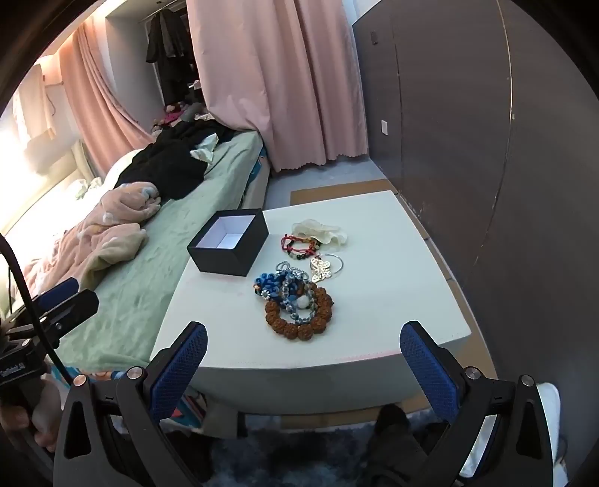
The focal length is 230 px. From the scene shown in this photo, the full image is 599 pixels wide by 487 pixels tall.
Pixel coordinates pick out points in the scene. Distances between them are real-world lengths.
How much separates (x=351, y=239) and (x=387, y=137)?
1208 millimetres

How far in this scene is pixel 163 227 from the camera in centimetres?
57.5

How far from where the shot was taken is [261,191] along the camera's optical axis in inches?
49.71

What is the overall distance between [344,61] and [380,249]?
1594 mm

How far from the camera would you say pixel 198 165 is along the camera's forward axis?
0.77 metres

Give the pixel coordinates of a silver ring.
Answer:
[324,268]

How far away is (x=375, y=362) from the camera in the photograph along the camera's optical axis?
0.785ft

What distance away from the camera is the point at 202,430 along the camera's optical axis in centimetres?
32.9

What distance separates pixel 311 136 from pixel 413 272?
152.4cm

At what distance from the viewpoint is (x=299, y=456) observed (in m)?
0.44

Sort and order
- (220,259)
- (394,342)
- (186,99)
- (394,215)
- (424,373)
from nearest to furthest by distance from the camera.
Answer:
(424,373) → (394,342) → (220,259) → (394,215) → (186,99)

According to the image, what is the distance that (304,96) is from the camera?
1.32m

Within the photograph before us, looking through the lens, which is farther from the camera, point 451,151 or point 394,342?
point 451,151

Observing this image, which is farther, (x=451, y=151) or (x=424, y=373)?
(x=451, y=151)

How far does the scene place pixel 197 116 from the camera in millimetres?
1910

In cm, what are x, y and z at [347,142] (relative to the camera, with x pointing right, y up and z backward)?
(35.1, 89.7, -160.9)

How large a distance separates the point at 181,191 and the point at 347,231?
0.64 meters

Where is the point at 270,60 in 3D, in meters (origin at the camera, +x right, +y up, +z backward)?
(-0.216, 1.319, -1.111)

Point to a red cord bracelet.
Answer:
(298, 244)

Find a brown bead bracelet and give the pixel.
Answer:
(300, 315)
